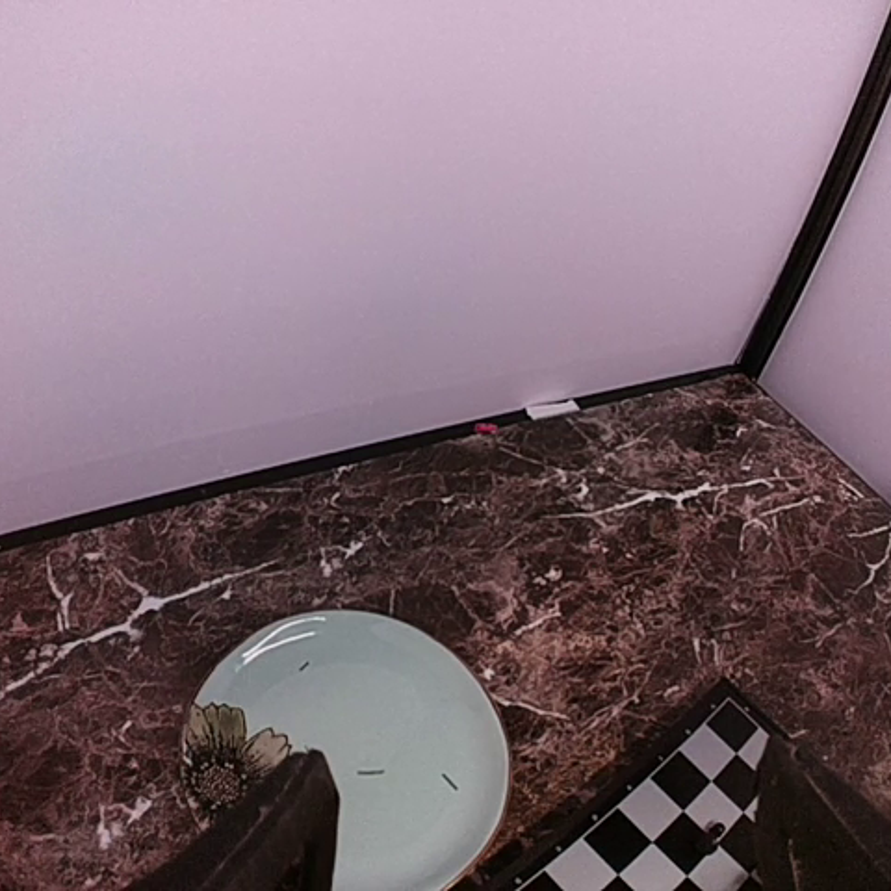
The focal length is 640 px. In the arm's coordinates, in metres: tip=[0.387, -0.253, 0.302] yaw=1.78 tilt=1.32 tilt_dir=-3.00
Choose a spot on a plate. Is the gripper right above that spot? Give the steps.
Plate: pixel (359, 687)
Going straight down, the gripper lands: below the image
Gap right in the image ≈ -0.050 m
Gap up in the image ≈ 0.163 m
Image right, in the arm's axes = (cos(yaw), sin(yaw)) = (cos(1.78), sin(1.78)) = (-0.208, 0.978)
Image up, in the arm's axes = (-sin(yaw), cos(yaw)) = (-0.978, -0.208)
Move = gap right × image right + gap up × image up = -0.050 × (-0.208, 0.978) + 0.163 × (-0.978, -0.208) = (-0.149, -0.083) m
New position = tip + move = (0.387, -0.253) + (-0.149, -0.083) = (0.238, -0.336) m
Length of the move = √((-0.149)² + (-0.083)²) = 0.171 m
Lined up (within 0.02 m)? 0.171 ≥ 0.02, so no
